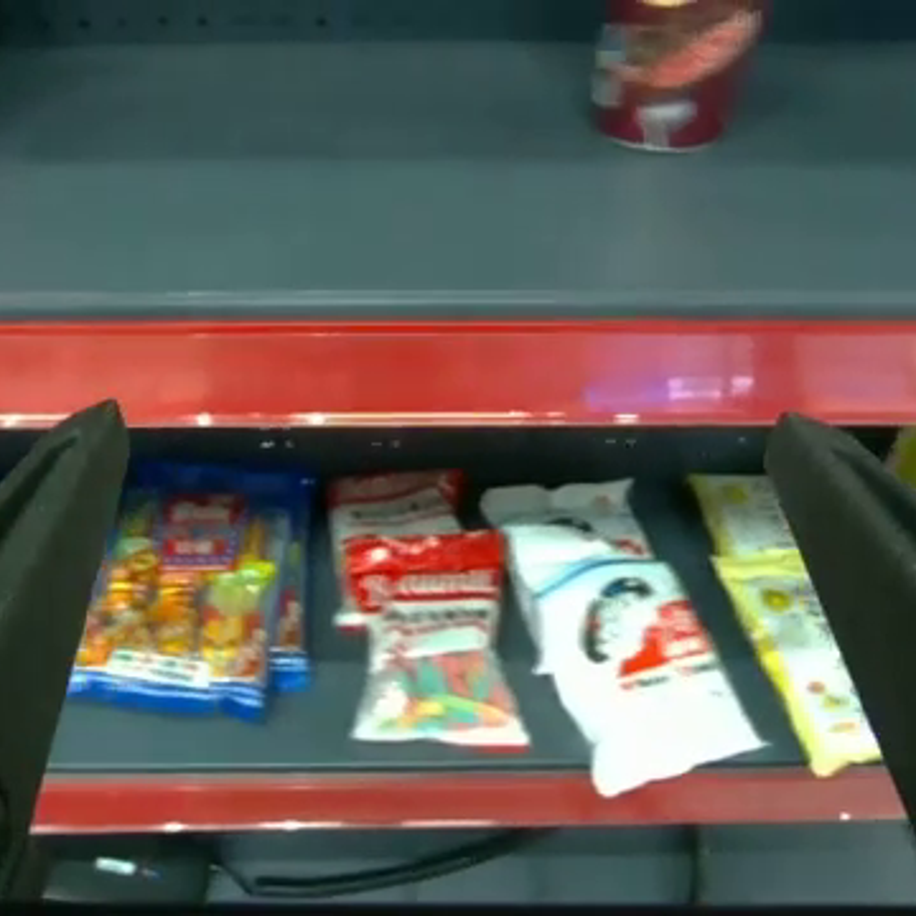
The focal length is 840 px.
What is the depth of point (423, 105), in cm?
42.9
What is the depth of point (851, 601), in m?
0.107
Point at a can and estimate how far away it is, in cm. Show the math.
Pixel: (678, 41)
Edge pixels: (594, 76), (739, 76)
Size in the image = 739 - 594 = 145 px
True size ≈ 6.4 cm
Depth = focal length · true size / size in the image = 840 · 6.4 / 145 = 37.1 cm
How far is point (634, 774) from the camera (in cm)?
55.3
